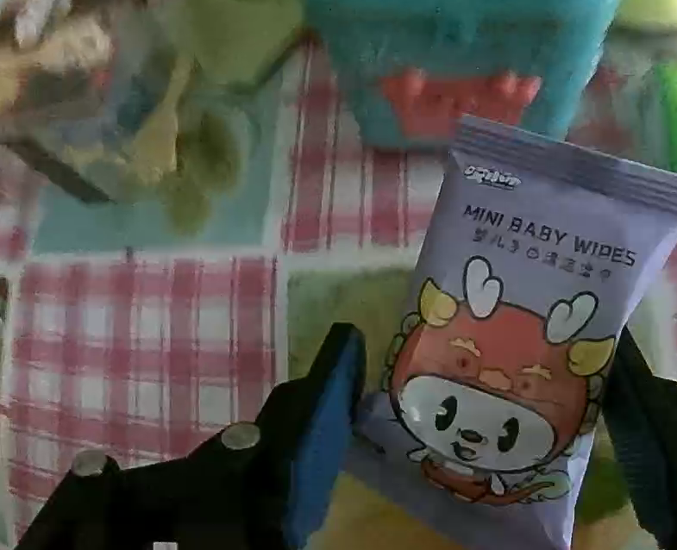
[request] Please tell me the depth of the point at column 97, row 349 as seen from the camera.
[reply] About 7.1 inches
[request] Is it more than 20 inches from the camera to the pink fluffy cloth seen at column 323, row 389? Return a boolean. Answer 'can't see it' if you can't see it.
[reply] can't see it
